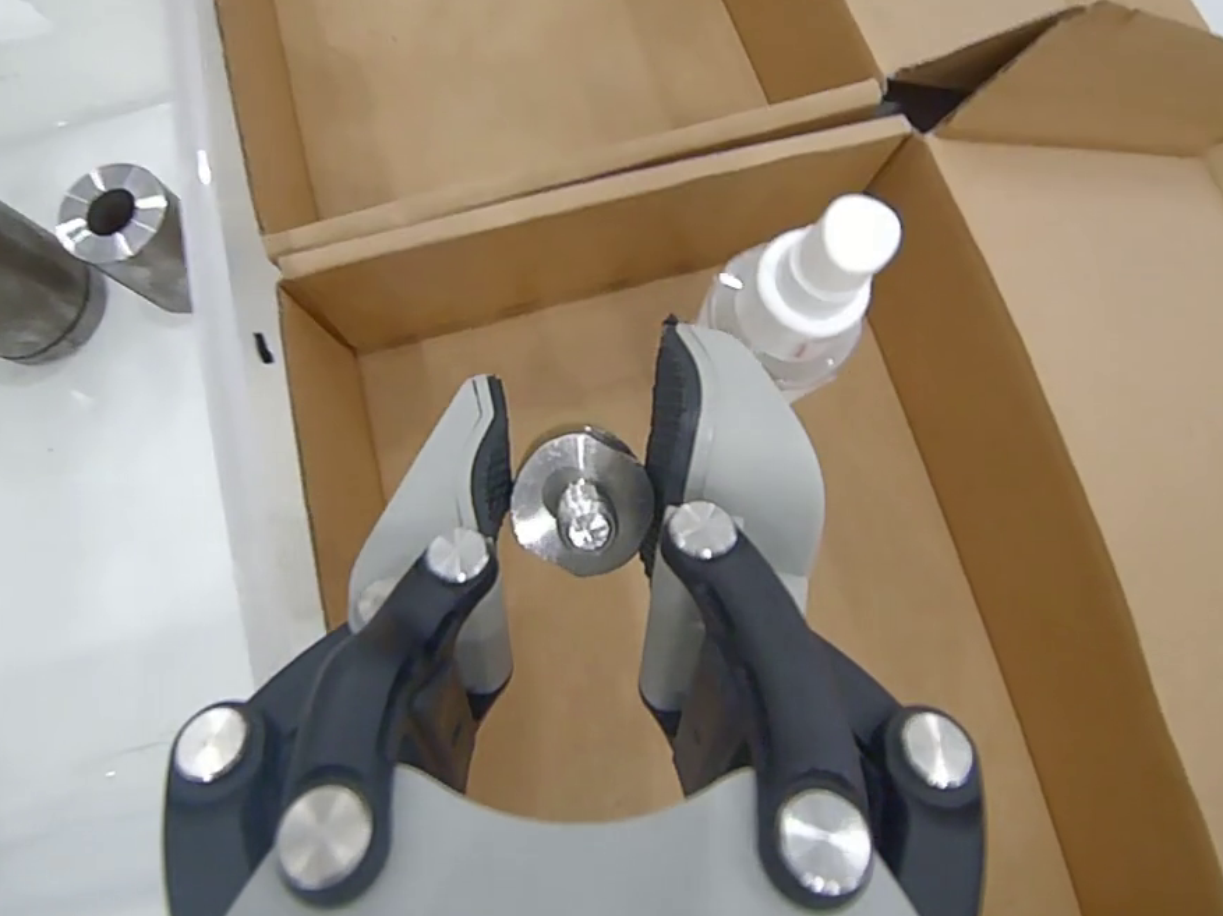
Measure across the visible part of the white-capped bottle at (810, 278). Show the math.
Actual span: about 2.8 cm
Edge pixels: (765, 242), (864, 323)
Span in the image = sqrt((864 - 765)^2 + (323 - 242)^2) = 128 px
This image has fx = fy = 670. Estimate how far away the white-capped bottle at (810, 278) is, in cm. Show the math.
Distance = focal length * actual span / span in the image = 670 * 2.8 / 128 = 14.7 cm
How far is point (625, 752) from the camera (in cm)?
22.7
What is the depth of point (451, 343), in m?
0.263
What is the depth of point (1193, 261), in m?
0.263
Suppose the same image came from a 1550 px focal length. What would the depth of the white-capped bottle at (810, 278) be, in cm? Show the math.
Distance = focal length * actual span / span in the image = 1550 * 2.8 / 128 = 33.9 cm
